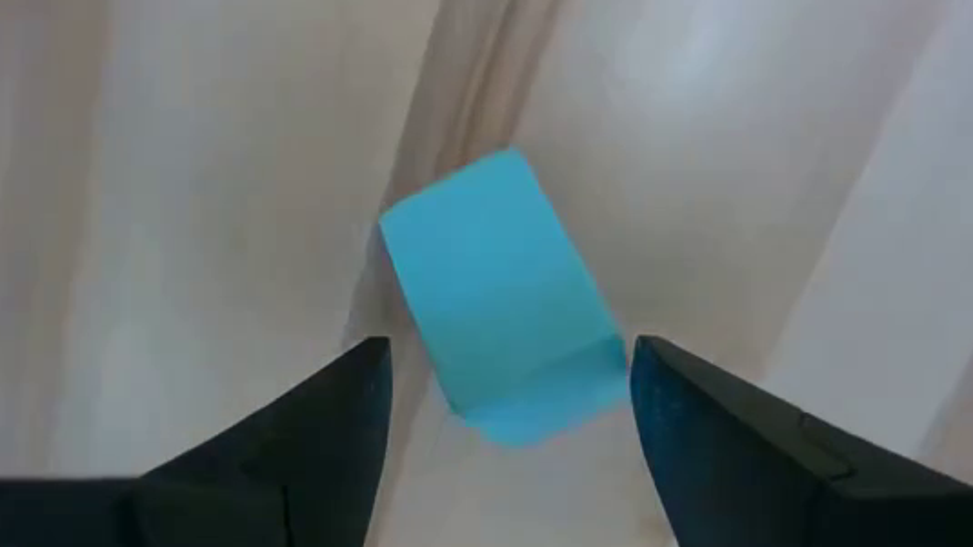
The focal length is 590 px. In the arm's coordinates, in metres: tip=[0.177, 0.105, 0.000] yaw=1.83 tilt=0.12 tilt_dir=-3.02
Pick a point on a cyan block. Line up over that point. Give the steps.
Cyan block: pixel (502, 318)
Spot straight below the gripper: (515, 362)
Error right in the image ≈ -0.004 m
Error up in the image ≈ 0.012 m
Image right, in the arm's axes = (cos(yaw), sin(yaw)) = (cos(1.83), sin(1.83)) = (-0.256, 0.967)
Image up, in the arm's axes = (-sin(yaw), cos(yaw)) = (-0.967, -0.256)
Move = error right · image right + error up · image up = -0.004 · (-0.256, 0.967) + 0.012 · (-0.967, -0.256) = (-0.011, -0.007) m
Target = tip + move = (0.177, 0.105) + (-0.011, -0.007) = (0.166, 0.098) m
Length of the move = √((-0.011)² + (-0.007)²) = 0.013 m
Already lined up (within 0.02 m)? 0.013 < 0.02, so yes
